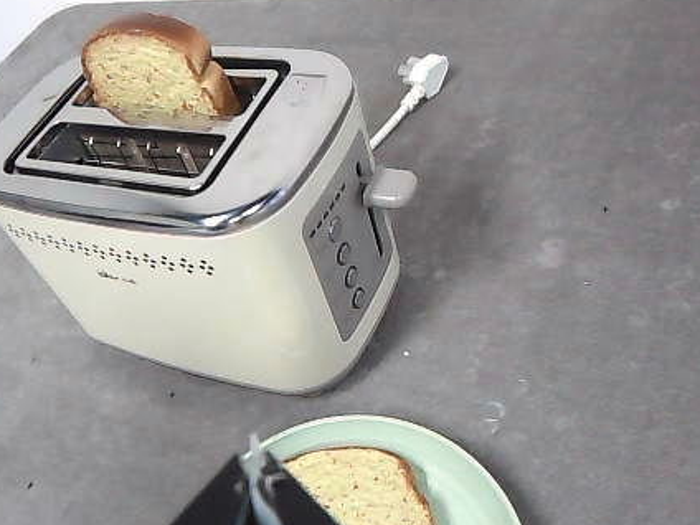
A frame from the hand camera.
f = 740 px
### Which side should I shove the toaster from, right or left, so it slides out of the frame across the more distant side edge?
left

### If this photo were flipped vertically, which side would the toaster be on, right or left?
left

